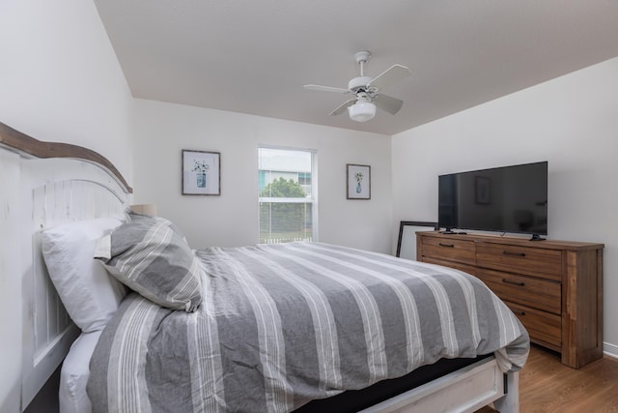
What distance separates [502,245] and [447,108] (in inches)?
70.3

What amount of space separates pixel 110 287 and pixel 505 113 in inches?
150

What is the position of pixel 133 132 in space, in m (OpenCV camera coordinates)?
(-1.93, -0.81, 3.18)

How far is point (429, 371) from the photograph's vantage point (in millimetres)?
1427

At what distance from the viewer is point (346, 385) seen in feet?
3.76

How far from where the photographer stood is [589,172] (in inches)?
99.6

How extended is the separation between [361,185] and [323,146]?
86cm

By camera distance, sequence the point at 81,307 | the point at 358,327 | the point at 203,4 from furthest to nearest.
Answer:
the point at 203,4
the point at 358,327
the point at 81,307

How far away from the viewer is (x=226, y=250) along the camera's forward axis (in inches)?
104

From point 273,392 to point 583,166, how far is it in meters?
3.16

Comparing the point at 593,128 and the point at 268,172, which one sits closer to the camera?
the point at 593,128

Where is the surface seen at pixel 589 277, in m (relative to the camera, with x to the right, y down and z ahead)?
(2.23, 0.56, 2.30)

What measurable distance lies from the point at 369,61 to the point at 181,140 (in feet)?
7.47

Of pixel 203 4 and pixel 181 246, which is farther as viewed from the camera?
pixel 203 4

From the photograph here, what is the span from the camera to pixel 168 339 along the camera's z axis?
3.07ft

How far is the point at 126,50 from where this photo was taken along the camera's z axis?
7.38 ft

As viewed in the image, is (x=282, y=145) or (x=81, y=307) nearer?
(x=81, y=307)

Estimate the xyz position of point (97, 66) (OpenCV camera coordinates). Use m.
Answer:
(-1.32, -0.87, 1.80)

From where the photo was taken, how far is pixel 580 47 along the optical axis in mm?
2211

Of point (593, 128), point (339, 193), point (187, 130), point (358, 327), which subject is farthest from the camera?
point (339, 193)

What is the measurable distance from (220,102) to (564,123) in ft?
11.4

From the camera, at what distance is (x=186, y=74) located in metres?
2.65

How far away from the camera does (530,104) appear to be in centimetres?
295
